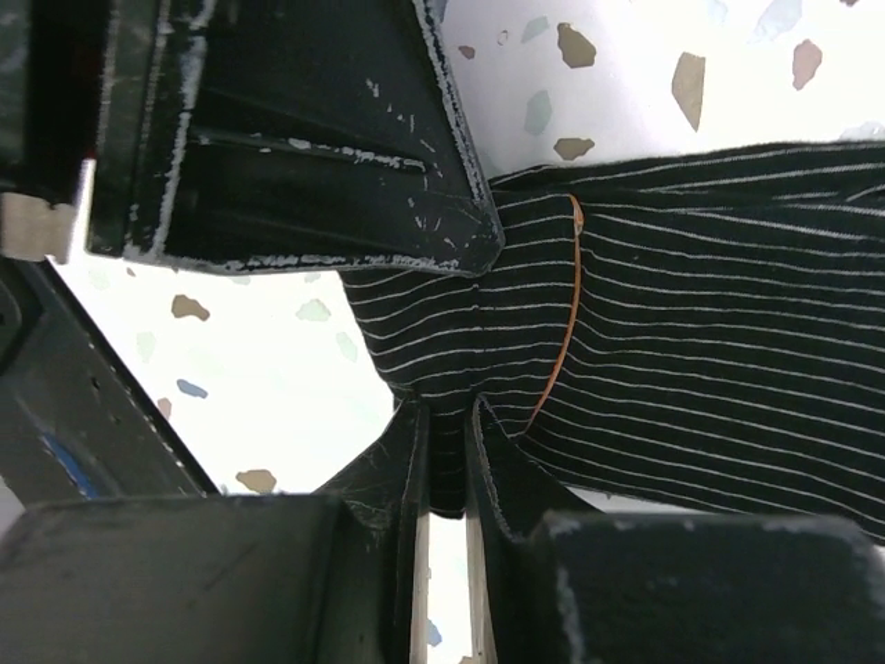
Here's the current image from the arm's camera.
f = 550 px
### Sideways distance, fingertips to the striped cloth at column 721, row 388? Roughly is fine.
right: 7 centimeters

